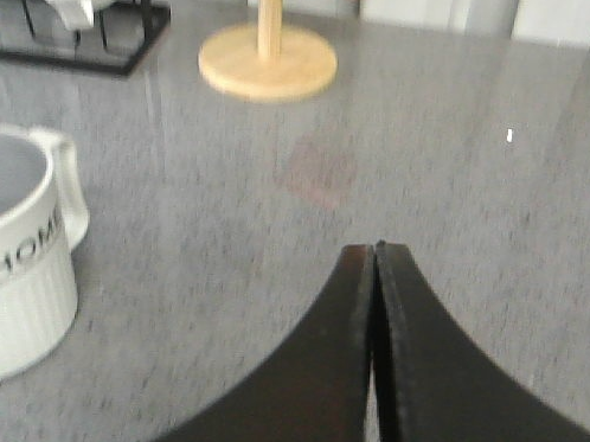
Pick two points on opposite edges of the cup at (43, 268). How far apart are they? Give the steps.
Physical size: about 11.9 cm
Opposite edges: (43, 128), (43, 357)
Apparent size = 357 - 128 = 229 px
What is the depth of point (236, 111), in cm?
51.2
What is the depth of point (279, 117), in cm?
51.1
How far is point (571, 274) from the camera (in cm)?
40.1
